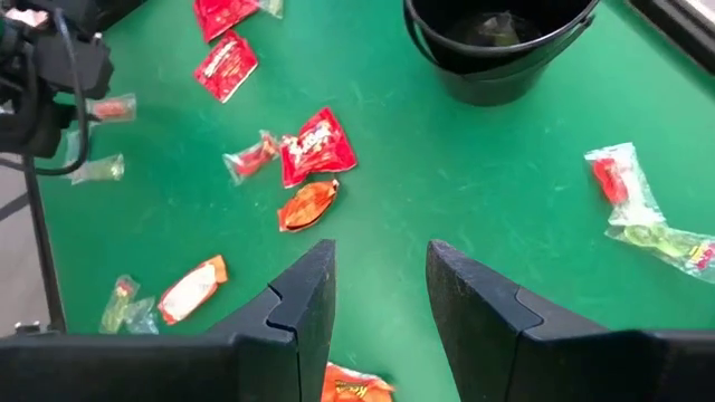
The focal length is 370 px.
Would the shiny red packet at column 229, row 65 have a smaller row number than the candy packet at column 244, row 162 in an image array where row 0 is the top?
Yes
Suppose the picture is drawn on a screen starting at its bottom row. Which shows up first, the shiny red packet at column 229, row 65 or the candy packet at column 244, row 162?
The candy packet
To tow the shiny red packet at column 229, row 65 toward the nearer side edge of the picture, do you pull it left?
Yes
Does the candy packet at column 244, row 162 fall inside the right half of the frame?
No
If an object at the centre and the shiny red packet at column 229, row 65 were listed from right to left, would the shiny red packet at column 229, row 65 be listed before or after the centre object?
After
